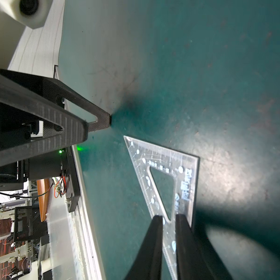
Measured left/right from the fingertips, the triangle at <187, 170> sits 1.4 centimetres right.
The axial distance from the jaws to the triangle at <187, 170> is 1.7 centimetres.
